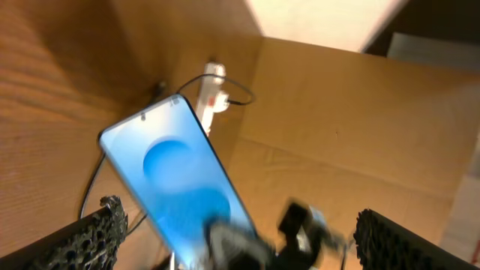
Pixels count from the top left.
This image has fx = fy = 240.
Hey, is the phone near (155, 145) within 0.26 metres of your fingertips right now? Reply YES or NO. YES
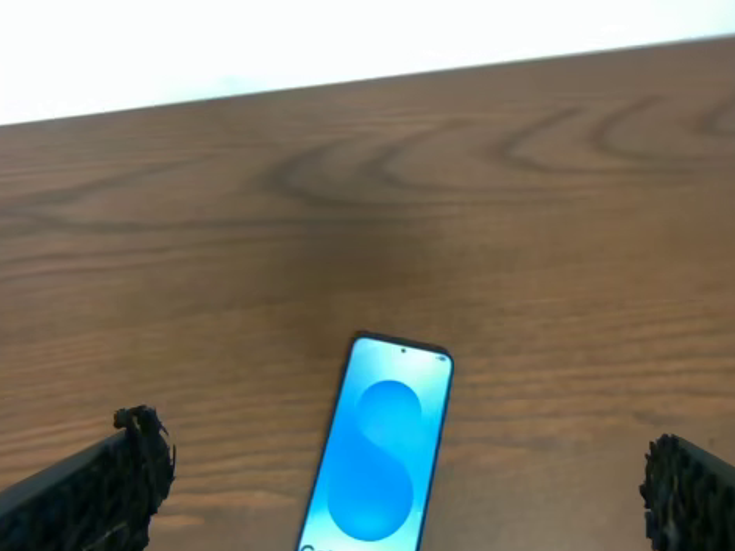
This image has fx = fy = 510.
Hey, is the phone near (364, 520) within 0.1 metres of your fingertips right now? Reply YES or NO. NO
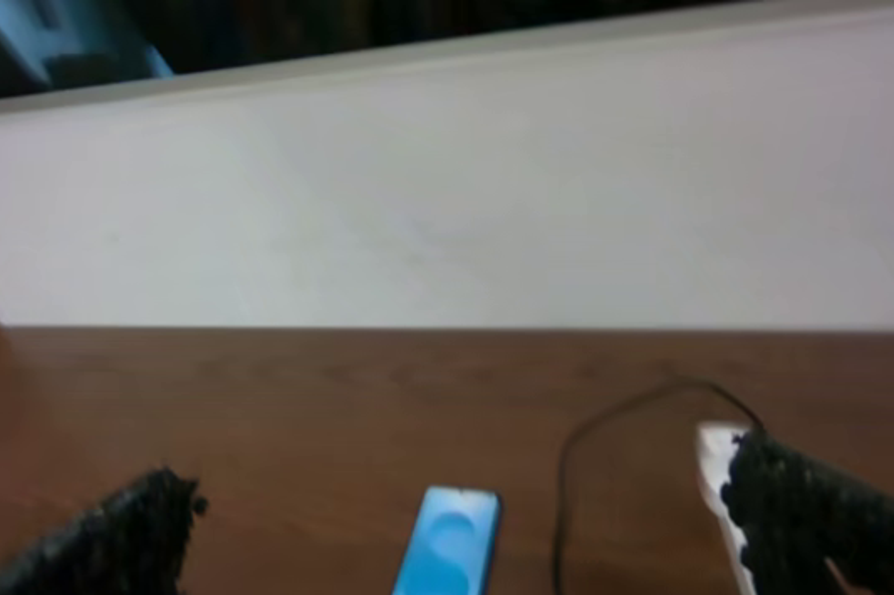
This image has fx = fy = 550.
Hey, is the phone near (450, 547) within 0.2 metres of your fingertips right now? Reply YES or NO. NO
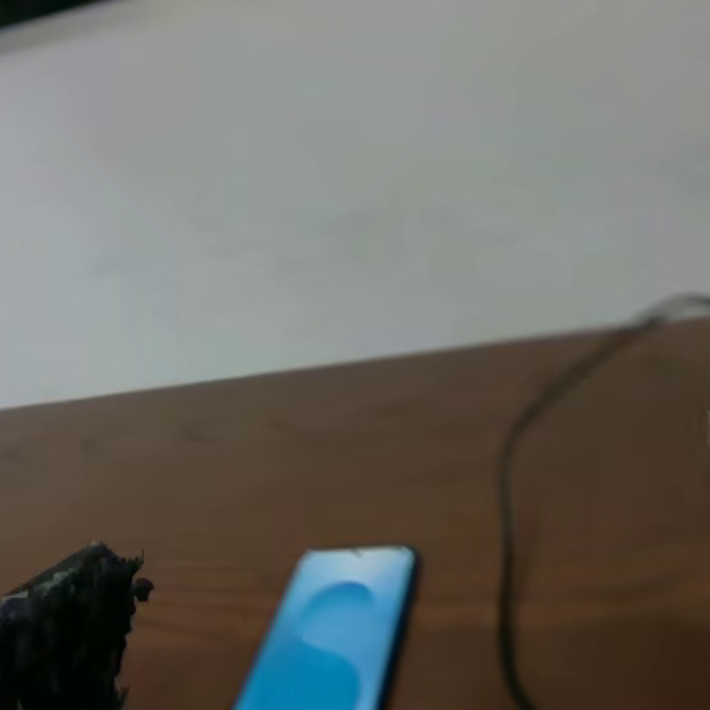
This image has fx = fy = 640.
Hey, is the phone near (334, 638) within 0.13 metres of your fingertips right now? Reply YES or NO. NO
